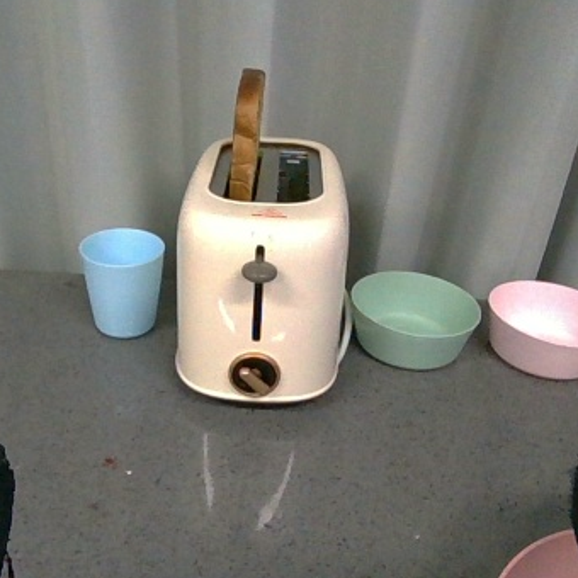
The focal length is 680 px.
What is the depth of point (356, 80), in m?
0.657
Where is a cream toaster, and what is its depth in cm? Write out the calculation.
Location: (260, 250)
Edges: (177, 265), (345, 267)
Size in pixels = sqrt((345 - 177)**2 + (267 - 265)**2) = 168 px
Real size ~ 12.4 cm
Distance from the camera = focal length * real size / size in pixels = 680 * 12.4 / 168 = 50.2 cm
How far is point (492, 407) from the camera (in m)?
0.581
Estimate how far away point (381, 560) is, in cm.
43.6
